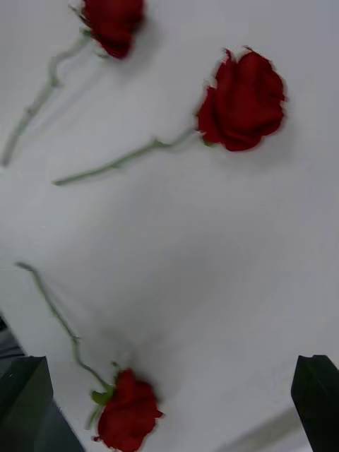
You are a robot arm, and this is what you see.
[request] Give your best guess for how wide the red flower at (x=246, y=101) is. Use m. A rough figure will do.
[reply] 0.07
